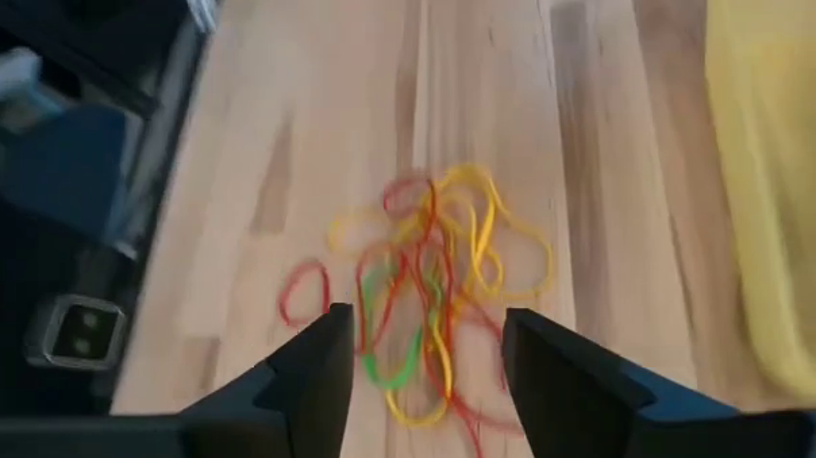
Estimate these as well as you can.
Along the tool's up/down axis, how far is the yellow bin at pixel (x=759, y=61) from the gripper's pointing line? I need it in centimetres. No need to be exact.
up: 7
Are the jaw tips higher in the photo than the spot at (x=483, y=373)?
yes
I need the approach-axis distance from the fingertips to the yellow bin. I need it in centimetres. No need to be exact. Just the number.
13
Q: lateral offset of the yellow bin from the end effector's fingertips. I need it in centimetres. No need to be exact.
right: 16
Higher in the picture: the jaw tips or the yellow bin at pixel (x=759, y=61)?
the yellow bin at pixel (x=759, y=61)
